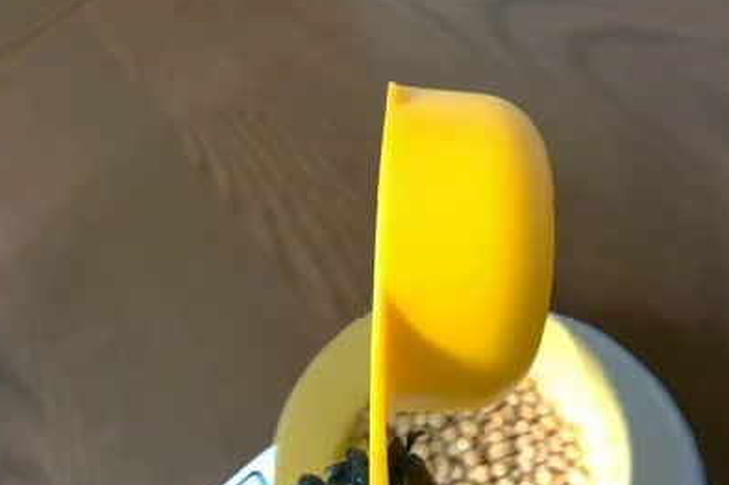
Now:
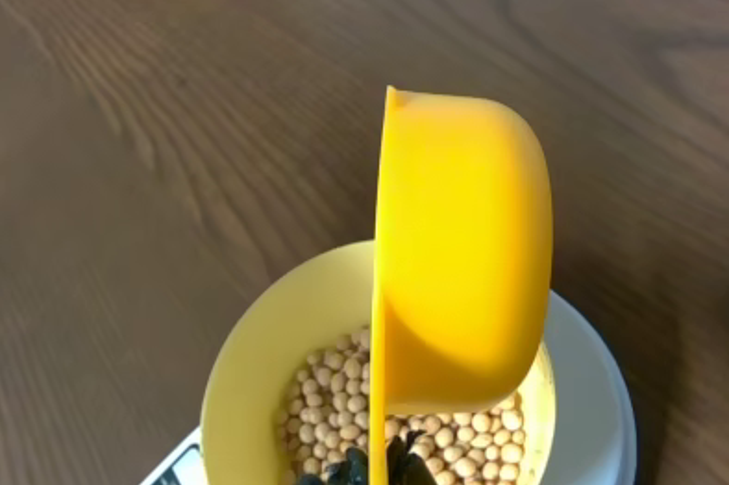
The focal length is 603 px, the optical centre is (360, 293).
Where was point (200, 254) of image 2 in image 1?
[270, 284]
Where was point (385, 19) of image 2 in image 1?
[463, 68]
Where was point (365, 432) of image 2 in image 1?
hidden
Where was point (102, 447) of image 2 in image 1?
[165, 464]
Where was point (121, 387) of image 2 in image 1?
[186, 407]
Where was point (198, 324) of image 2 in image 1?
[264, 353]
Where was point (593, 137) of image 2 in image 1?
[668, 198]
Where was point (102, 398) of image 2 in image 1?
[168, 417]
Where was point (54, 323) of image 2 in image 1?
[126, 339]
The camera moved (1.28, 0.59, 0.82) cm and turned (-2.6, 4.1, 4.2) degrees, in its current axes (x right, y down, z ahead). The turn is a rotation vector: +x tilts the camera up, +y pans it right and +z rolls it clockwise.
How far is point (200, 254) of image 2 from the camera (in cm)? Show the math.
Match in image 1: (270, 284)
Lens distortion: small
Without the rotation = (270, 284) rotated by (2.6, -4.1, -4.2) degrees = (224, 265)
Shift in x = 224 − 200 = 24 px
Pixels from centre = 224 − 360 = -136 px
Depth = (focal length × move right − pixels from centre × move ahead) ÷ shift = (603 × 1.28 − (-136) × 0.82) ÷ 24 = (771.84 − (-111.52)) ÷ 24 = 883.36 ÷ 24 = 36.8 cm
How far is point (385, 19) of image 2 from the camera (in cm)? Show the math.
Match in image 1: (463, 68)
Lens distortion: small
Without the rotation = (463, 68) rotated by (2.6, -4.1, -4.2) degrees = (403, 33)
Shift in x = 403 − 385 = 18 px
Pixels from centre = 403 − 360 = 43 px
Depth = (focal length × move right − pixels from centre × move ahead) ÷ shift = (603 × 1.28 − 43 × 0.82) ÷ 18 = (771.84 − 35.26) ÷ 18 = 736.58 ÷ 18 = 40.9 cm
